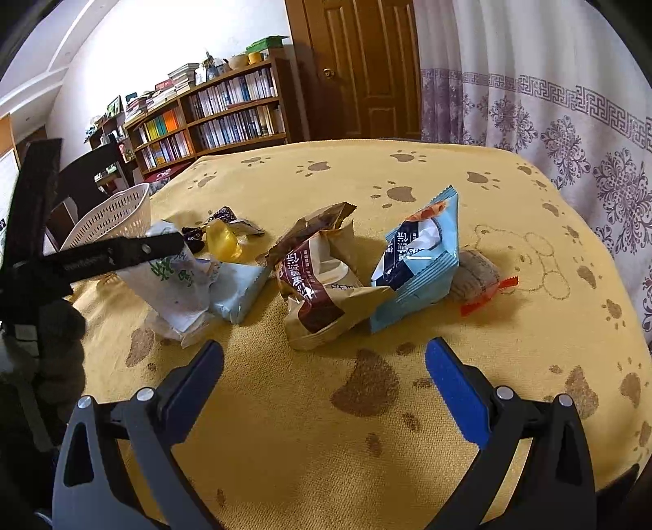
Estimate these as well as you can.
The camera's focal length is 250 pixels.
Which is further off, point 318,400 or point 360,208? Reply in plain English. Point 360,208 is more distant.
Okay, point 202,233 versus point 352,420: which one's closer to the camera? Reply in plain English. Point 352,420, it seems.
So how far away from us is point 203,78 in this picture? Reply in plain English. It's about 121.0 cm away.
I'd like the distance from the camera to point 414,465. Reply in plain English. It's about 9.8 cm away.
Tell me the distance from the camera to point 375,226. Reply in plain English. Its depth is about 25.5 cm.
